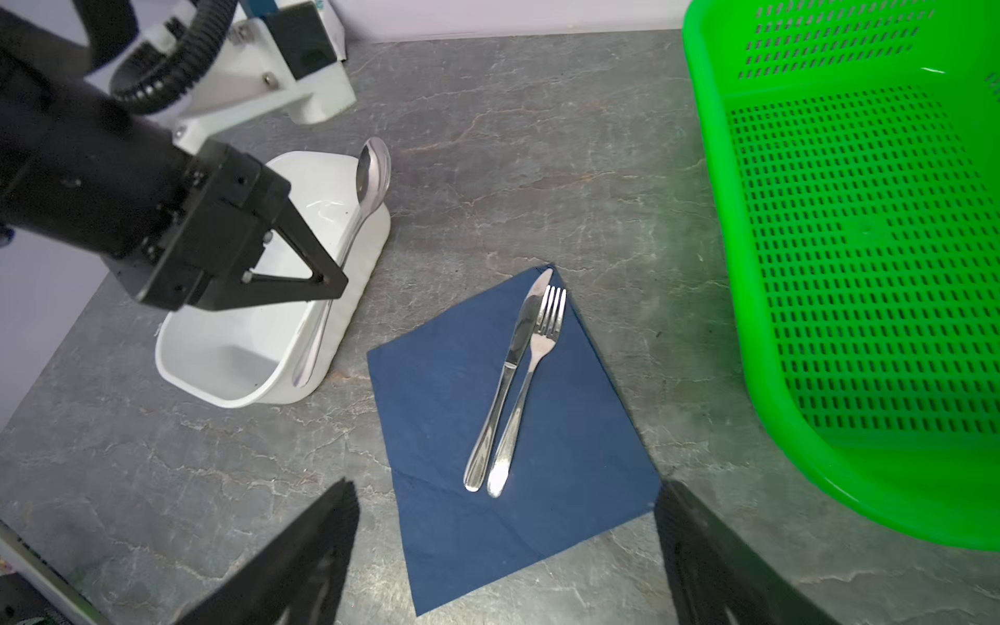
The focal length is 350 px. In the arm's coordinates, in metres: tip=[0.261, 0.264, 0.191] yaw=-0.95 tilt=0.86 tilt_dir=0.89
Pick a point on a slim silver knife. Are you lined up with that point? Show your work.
Slim silver knife: at (516, 335)
Where the gripper would land, going straight down: (573, 460)
Error right in the picture ≈ -0.040 m
Error up in the picture ≈ 0.090 m
Picture right, in the arm's axes = (cos(yaw), sin(yaw)) = (cos(-0.95), sin(-0.95)) = (0.582, -0.813)
Picture up, in the arm's axes = (-sin(yaw), cos(yaw)) = (0.813, 0.582)
Move = error right · picture right + error up · picture up = -0.040 · (0.582, -0.813) + 0.090 · (0.813, 0.582) = (0.050, 0.085) m
New position = tip + move = (0.261, 0.264) + (0.050, 0.085) = (0.311, 0.349) m
Distance to move = √(0.050² + 0.085²) = 0.099 m
Lined up (within 0.02 m)? 0.099 ≥ 0.02, so no
